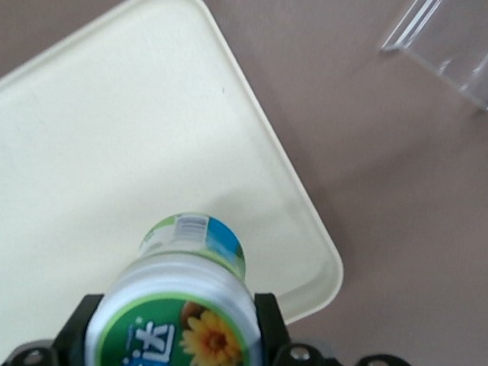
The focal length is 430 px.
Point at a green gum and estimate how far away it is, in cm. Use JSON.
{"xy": [178, 338], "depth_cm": 12.8}
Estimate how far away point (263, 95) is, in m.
0.312
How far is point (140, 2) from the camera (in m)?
0.304
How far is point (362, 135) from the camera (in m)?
0.312
